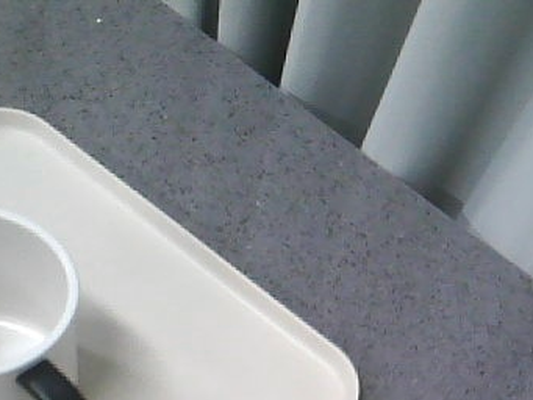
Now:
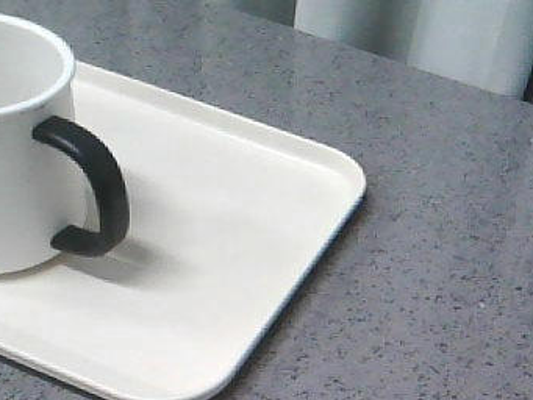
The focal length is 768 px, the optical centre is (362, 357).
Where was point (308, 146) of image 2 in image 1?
[318, 336]
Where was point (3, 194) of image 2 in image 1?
out of view
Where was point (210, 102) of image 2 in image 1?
[244, 243]
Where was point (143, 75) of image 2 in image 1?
[187, 195]
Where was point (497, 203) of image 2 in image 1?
out of view
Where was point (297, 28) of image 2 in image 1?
[363, 152]
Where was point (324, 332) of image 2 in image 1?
out of view
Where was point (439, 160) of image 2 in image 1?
[448, 365]
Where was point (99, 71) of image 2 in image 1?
[141, 197]
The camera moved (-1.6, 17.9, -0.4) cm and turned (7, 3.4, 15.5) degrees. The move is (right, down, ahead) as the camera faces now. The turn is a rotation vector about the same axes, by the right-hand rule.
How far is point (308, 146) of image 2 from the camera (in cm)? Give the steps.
Match in image 1: (318, 336)
Lens distortion: small
Without the rotation = (318, 336) rotated by (-7, -3.4, -15.5) degrees = (281, 448)
Shift in y = 448 − 146 = 302 px
Pixels from centre = 448 − 357 = 91 px
Depth = (focal length × move down − pixels from centre × move ahead) / shift = (768 × 17.9 − 91 × (-0.4)) / 302 = (13747.2 − (-36.4)) / 302 = 13783.6 / 302 = 45.6 cm
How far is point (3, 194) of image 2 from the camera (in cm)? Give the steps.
Match in image 1: out of view, so can't triangulate
Depth ≈ 32.6 cm
